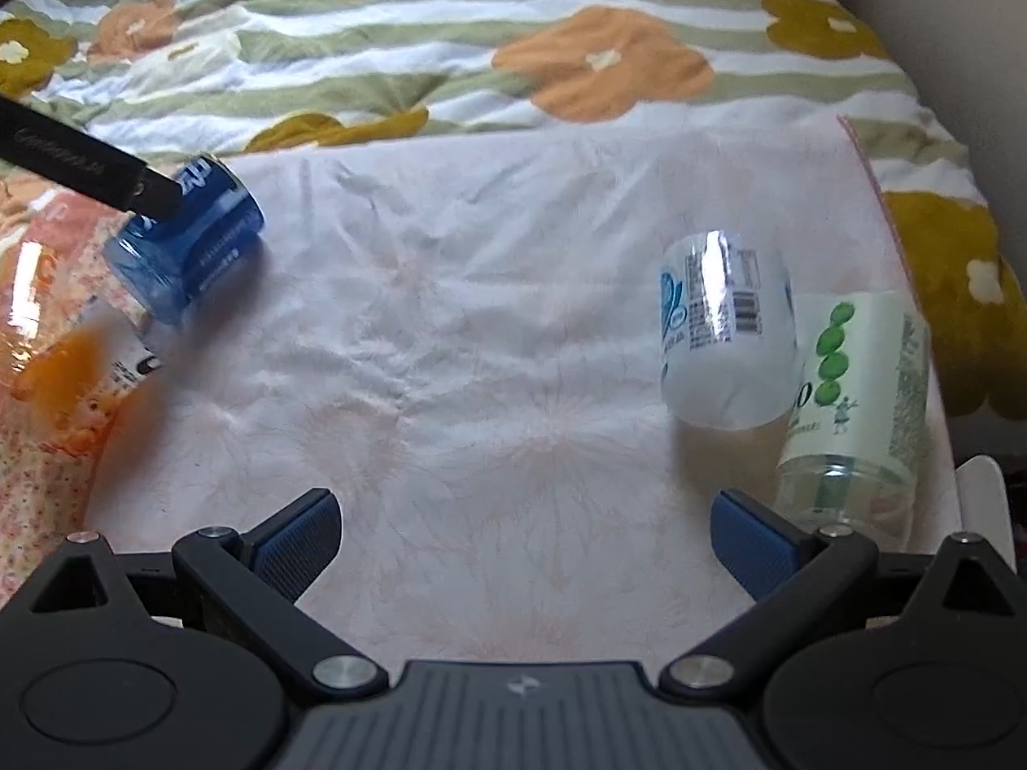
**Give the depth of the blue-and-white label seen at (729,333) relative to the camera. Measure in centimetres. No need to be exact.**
23

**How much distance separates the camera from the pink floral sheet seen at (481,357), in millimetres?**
299

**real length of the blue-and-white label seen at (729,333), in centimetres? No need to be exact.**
9

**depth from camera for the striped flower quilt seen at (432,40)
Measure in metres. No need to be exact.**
0.78

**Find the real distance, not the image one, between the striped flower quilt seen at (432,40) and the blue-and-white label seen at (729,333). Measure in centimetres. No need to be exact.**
73

